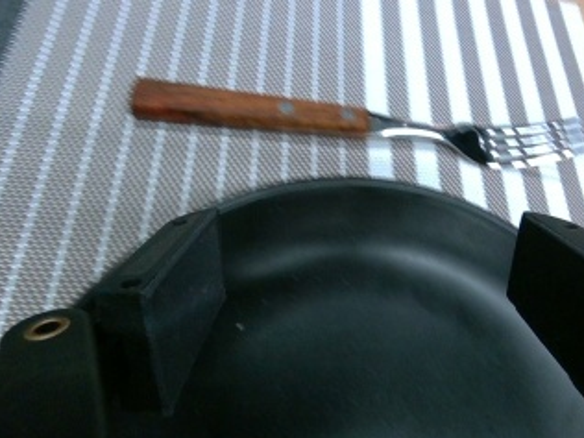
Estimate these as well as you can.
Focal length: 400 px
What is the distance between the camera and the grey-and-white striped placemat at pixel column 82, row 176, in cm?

15.0 centimeters

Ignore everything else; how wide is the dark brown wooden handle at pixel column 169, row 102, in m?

0.014 meters

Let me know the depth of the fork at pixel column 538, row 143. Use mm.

207 millimeters

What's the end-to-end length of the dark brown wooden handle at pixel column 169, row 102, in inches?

3.8 inches

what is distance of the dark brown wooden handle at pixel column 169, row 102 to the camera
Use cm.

16.0 centimeters

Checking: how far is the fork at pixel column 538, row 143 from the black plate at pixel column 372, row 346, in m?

0.141 meters

